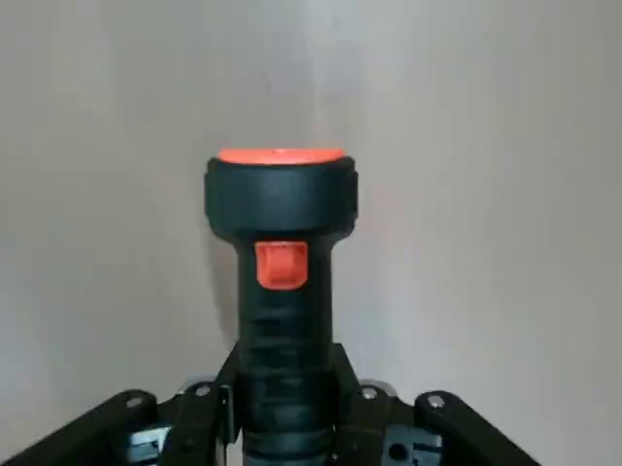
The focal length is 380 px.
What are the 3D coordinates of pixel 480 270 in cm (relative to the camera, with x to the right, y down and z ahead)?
(11.2, 2.1, 25.1)

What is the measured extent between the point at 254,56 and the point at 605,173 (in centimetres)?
22.6

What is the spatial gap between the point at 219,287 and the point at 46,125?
0.473 ft

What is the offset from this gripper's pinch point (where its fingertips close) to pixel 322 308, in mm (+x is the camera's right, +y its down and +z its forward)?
(11, -28, -36)

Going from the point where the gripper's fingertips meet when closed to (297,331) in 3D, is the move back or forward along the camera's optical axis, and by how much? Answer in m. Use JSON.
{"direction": "back", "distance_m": 0.040}

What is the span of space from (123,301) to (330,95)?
0.194 meters

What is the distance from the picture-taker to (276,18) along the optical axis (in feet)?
0.686

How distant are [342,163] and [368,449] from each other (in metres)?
0.075

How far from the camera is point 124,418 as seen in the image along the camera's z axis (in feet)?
0.313

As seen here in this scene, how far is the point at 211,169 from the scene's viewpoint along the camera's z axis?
0.111 m

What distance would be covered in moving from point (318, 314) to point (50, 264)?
22.2cm

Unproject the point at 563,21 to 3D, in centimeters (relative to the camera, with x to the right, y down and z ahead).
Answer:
(13.9, -12.1, 20.8)

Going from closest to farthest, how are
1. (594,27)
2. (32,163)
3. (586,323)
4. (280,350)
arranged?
(280,350) → (594,27) → (32,163) → (586,323)

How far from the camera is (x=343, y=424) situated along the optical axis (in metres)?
0.085

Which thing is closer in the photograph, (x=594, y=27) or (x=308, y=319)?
(x=308, y=319)

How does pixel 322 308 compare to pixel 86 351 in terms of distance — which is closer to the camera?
pixel 322 308

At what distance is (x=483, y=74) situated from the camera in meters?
0.217

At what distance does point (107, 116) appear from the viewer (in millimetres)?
224

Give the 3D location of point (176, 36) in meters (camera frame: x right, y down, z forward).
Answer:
(-0.077, -0.115, 0.212)

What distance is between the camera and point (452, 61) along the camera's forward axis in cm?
21.5

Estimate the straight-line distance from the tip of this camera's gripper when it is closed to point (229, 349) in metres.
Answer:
0.127

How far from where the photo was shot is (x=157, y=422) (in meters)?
0.102

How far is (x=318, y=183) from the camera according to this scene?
0.350ft

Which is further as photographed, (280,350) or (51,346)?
(51,346)

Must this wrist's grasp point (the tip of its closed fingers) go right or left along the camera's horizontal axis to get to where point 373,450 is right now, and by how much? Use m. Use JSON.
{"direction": "right", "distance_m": 0.021}

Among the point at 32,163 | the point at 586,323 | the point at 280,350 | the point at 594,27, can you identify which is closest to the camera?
the point at 280,350

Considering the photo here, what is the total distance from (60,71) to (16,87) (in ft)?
0.095
